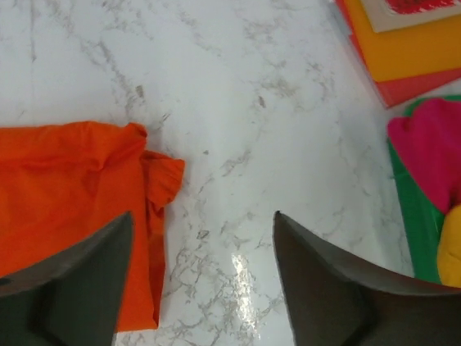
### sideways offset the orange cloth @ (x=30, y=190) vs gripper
15.6 centimetres left.

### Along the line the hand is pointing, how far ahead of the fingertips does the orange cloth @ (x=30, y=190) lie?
9.7 centimetres.

